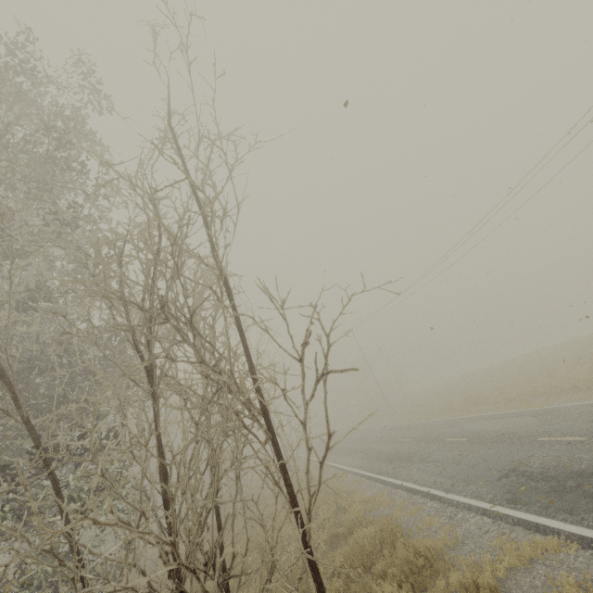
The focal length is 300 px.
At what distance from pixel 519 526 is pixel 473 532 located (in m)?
1.03

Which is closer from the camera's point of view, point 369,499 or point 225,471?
point 225,471

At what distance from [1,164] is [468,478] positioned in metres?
14.8

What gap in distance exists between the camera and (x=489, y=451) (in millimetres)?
10273

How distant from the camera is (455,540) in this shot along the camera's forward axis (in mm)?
6652

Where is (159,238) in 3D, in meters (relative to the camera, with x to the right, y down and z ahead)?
(-2.61, -1.10, 5.66)

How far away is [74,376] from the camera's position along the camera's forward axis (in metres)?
9.17

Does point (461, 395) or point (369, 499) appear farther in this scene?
point (461, 395)

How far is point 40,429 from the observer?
8.00 metres

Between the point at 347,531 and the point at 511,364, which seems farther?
the point at 511,364

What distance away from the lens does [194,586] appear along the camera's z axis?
953 cm

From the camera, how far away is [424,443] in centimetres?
1495

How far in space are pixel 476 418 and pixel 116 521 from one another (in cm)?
1797

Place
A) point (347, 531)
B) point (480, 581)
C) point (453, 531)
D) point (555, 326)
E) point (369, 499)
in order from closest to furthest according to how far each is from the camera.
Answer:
point (480, 581), point (453, 531), point (347, 531), point (369, 499), point (555, 326)

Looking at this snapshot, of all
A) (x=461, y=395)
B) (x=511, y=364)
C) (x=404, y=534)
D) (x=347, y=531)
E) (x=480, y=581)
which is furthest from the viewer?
(x=511, y=364)

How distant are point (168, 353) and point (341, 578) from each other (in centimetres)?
686

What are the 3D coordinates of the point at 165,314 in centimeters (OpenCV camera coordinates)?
(-187, 26, 423)

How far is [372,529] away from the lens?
25.6 feet

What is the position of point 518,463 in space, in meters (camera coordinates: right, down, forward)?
(6.38, 4.81, 8.52)

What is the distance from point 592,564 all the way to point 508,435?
710 centimetres

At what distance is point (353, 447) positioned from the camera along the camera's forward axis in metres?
22.5

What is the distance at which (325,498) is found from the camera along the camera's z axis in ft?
42.4
